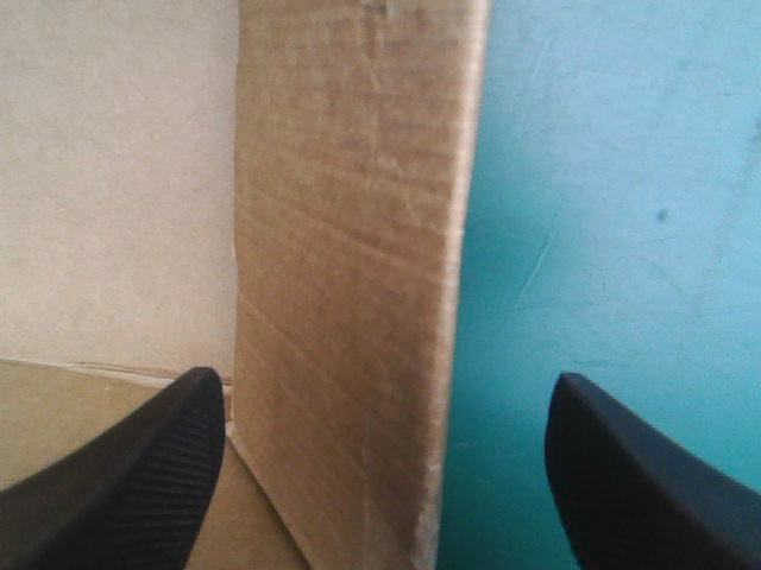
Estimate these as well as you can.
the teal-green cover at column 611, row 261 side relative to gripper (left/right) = right
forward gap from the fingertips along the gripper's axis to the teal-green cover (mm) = 81
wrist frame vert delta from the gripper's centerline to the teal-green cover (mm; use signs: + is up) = 2
